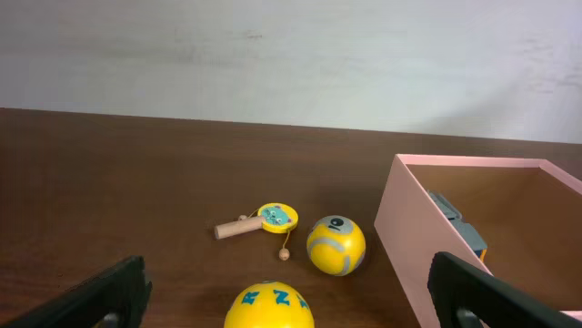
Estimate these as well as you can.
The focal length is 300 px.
Sweeping your eyes right to left across the picture, which one do you see second, the lettered ball near 336,241 or the wooden stick near 229,229? Answer: the wooden stick
Which way do you tap the wooden stick near 229,229, right or left in this view, to close the gap between it and the lettered ball near 336,241? Answer: right
